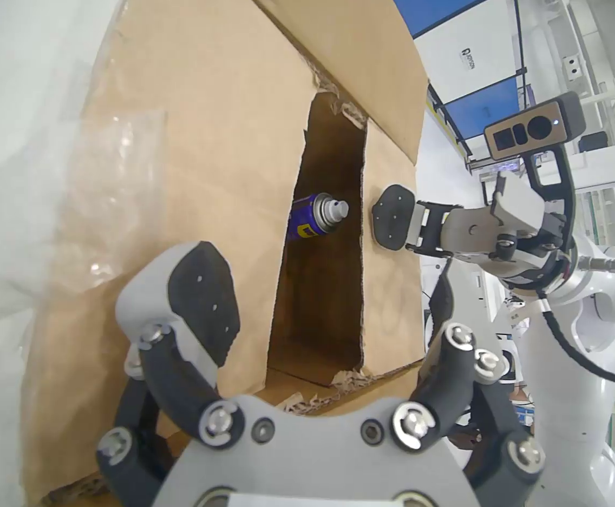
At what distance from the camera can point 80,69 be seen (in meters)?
0.207

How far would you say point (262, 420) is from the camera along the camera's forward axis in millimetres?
61

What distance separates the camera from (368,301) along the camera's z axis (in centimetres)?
22.8

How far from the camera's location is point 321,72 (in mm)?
191

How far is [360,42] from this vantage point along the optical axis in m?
0.208

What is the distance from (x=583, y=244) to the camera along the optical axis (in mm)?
201

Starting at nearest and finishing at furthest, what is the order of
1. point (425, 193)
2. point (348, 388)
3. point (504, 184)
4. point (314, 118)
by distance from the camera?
1. point (504, 184)
2. point (348, 388)
3. point (314, 118)
4. point (425, 193)

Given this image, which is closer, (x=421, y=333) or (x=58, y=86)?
(x=58, y=86)

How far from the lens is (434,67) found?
274.4 cm

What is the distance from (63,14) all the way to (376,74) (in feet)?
0.907

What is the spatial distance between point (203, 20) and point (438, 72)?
12.184 feet

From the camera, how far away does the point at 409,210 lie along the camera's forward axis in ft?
0.771

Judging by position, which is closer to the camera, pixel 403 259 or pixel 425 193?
pixel 403 259

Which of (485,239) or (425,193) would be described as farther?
(425,193)

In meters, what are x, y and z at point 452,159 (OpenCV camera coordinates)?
(2.309, -1.501, 3.960)

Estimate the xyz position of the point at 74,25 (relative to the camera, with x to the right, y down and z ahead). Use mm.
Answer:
(-202, -196, 202)

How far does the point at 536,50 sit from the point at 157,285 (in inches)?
352.82

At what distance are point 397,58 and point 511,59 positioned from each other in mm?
3708

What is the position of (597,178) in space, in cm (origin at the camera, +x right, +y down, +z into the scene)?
(593.5, -152.7, 460.6)

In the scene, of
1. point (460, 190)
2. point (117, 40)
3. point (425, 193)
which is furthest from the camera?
point (460, 190)

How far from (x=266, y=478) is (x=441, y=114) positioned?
460.1cm

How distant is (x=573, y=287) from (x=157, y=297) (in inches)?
12.02

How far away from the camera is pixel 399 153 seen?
28.3 cm
